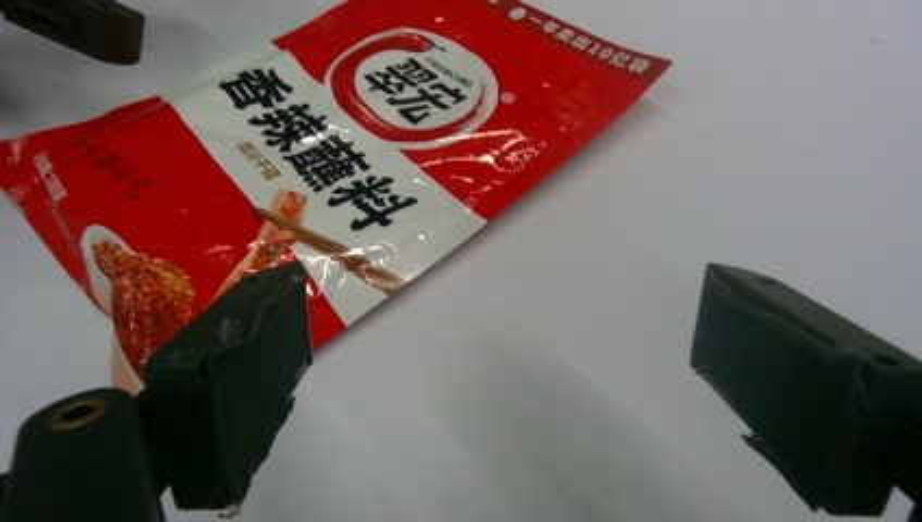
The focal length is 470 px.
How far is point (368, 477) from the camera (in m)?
0.126
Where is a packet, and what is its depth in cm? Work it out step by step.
Pixel: (338, 157)
Edge pixels: (76, 279), (634, 51)
Size in pixels = √((634 − 76)² + (279 − 51)²) = 603 px
True size ≈ 22.4 cm
Depth = focal length × true size ÷ size in pixels = 470 × 22.4 ÷ 603 = 17.5 cm
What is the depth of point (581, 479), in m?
0.124
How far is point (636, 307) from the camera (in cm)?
14.9
